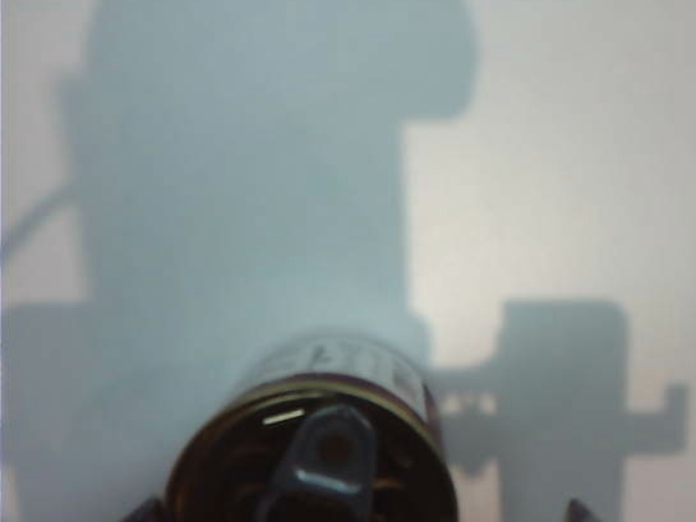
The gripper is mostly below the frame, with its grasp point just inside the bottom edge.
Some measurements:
Operator: Specify the displacement of the fingertips to the can at column 313, row 485, resolved along the gripper's left-right, up-down and forward-back axes. Reply in plain English.
Robot: In gripper coordinates, the offset from the fingertips to the can at column 313, row 485 is 0.9 cm to the left, 0.1 cm up and 0.7 cm forward.
